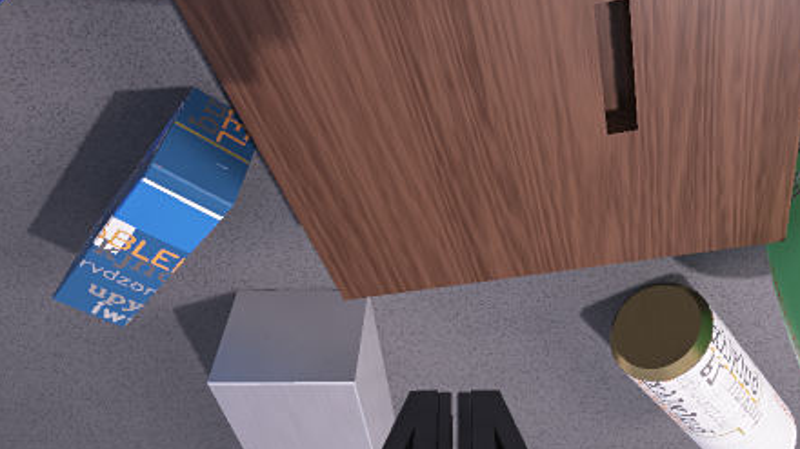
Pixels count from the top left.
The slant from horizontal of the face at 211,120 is 90°.
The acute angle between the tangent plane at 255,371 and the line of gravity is 0°.
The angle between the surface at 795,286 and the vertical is 4°.
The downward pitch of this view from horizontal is 43°.
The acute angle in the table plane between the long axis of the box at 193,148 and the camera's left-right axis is 53°.
